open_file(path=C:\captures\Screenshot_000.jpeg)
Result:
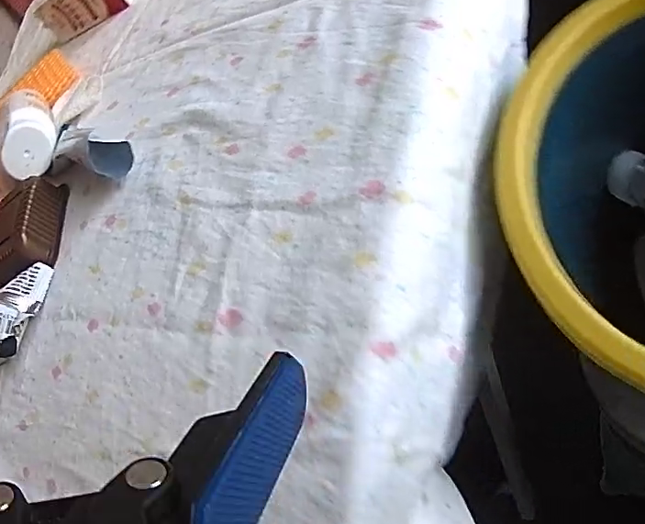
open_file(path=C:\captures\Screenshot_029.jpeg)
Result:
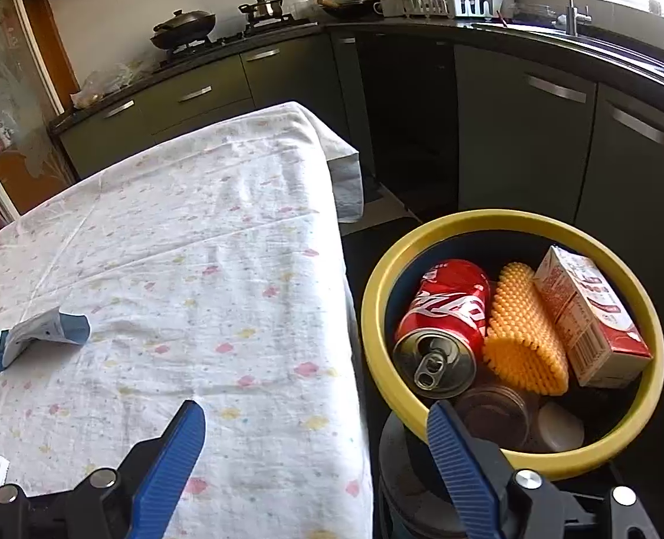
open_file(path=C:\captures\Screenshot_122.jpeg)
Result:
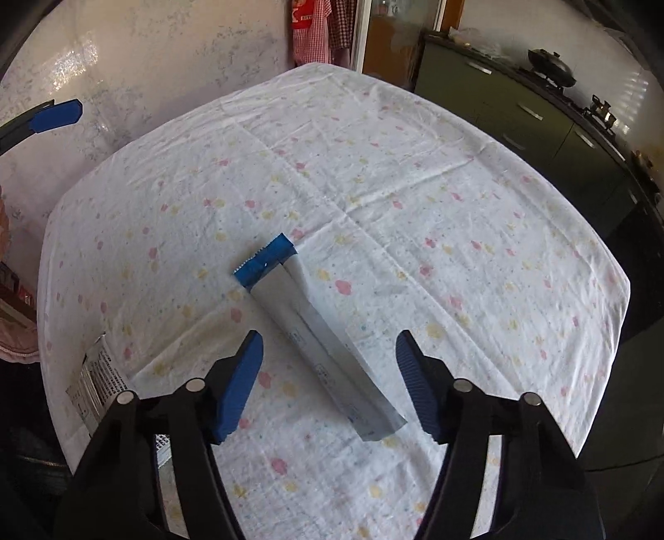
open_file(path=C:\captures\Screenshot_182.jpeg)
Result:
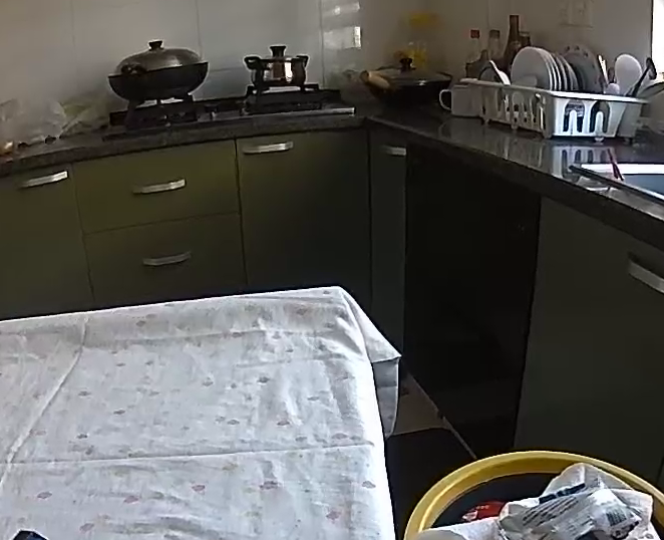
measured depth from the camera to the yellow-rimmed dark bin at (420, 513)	43.1 centimetres.
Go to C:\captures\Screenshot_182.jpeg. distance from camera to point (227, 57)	208.2 centimetres.
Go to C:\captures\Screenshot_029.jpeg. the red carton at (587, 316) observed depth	19.6 centimetres.
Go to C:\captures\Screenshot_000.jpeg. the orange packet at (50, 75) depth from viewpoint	40.9 centimetres.
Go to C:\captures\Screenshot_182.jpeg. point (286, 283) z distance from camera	186.8 centimetres.
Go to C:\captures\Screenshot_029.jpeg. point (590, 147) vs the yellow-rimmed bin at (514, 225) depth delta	16.9 centimetres.
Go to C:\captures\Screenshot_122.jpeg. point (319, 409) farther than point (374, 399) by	2.5 centimetres.
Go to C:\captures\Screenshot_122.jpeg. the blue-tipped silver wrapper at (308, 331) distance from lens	11.1 centimetres.
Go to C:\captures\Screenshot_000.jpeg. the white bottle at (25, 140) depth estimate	32.5 centimetres.
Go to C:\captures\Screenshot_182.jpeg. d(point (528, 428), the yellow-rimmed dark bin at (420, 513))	77.9 centimetres.
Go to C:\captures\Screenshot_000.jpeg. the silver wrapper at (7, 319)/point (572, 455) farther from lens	Point (572, 455).
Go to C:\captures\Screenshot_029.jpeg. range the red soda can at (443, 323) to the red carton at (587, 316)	10.3 centimetres.
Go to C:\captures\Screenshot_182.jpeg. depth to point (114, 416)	48.8 centimetres.
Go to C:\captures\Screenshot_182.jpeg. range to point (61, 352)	59.4 centimetres.
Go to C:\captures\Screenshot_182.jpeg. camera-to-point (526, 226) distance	107.0 centimetres.
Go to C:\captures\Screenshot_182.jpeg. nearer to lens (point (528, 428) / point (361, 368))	Point (361, 368).
